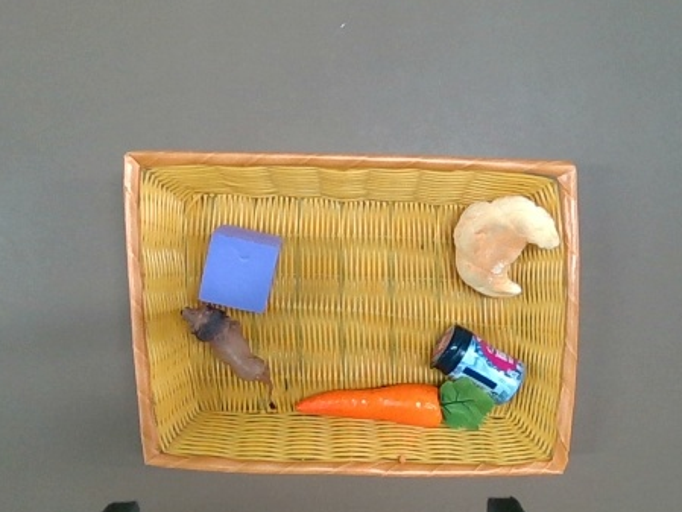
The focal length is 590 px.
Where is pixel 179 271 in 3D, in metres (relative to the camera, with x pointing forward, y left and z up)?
(0.564, 0.153, -0.015)

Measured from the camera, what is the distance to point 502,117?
0.572 m

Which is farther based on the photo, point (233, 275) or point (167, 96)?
point (167, 96)

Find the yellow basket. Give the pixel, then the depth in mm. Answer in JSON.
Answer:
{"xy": [138, 309], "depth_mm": 516}

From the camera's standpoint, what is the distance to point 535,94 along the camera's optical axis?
0.571 m

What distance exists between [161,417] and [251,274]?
16.0 cm

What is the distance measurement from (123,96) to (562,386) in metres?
0.496

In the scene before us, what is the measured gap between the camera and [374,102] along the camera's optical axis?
22.61 inches

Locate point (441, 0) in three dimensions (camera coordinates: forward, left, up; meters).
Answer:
(0.568, -0.095, 0.241)

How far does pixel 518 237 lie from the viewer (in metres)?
0.515

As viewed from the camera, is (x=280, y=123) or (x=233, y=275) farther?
(x=280, y=123)

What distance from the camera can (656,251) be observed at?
1.890ft

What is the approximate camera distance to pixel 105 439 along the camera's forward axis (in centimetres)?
59.6

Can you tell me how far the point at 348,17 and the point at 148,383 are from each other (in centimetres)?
38.8

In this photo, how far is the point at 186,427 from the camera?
56.2 centimetres

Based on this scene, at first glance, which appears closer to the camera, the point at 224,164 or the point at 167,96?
the point at 224,164

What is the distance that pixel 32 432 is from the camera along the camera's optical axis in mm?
597

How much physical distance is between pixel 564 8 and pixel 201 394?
0.513 m
